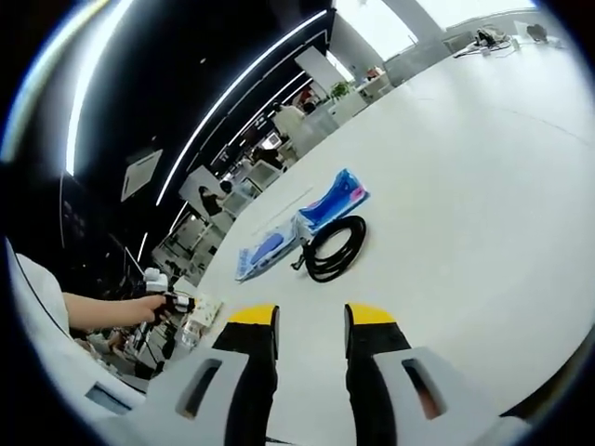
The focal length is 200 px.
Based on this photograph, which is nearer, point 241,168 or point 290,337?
point 290,337

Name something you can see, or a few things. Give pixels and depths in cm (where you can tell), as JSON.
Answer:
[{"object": "coiled black cable", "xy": [333, 251]}, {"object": "white table", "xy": [465, 186], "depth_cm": 17.6}]

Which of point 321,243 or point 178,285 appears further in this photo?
point 178,285

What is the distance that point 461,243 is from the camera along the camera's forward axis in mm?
141

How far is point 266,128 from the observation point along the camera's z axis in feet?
10.96

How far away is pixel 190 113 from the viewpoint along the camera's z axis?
2.93 metres

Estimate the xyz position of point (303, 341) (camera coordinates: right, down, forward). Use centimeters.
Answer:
(-0.5, 14.6, 19.7)

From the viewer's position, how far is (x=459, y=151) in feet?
0.70

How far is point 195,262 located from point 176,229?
1.20 meters

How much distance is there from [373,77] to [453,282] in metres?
3.81

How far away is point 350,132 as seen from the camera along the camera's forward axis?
2.501 ft

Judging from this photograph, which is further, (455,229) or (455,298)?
(455,229)

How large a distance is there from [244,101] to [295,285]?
609.6cm

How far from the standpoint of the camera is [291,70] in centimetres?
461.3

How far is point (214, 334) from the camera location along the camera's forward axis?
0.35 metres

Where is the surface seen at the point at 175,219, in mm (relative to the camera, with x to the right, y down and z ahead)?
(-3813, 67, 4714)

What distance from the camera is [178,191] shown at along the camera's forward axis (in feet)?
15.70

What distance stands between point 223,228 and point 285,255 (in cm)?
375.6
